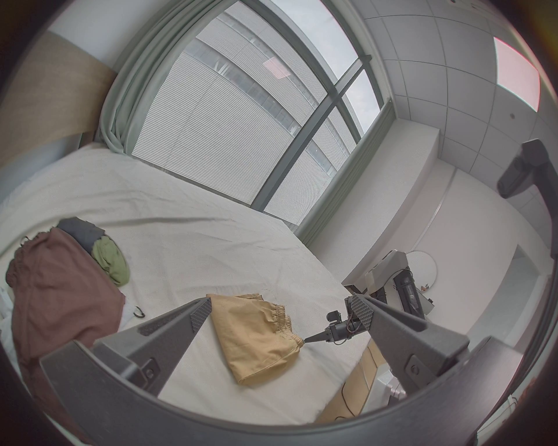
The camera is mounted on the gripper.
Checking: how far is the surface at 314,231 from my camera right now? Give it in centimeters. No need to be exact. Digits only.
227

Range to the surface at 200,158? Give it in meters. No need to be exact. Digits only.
1.15

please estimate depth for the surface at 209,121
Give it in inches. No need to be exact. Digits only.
40

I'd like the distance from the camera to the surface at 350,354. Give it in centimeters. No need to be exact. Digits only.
48

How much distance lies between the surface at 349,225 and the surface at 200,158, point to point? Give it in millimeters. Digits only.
2057

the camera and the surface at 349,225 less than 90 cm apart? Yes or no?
No.

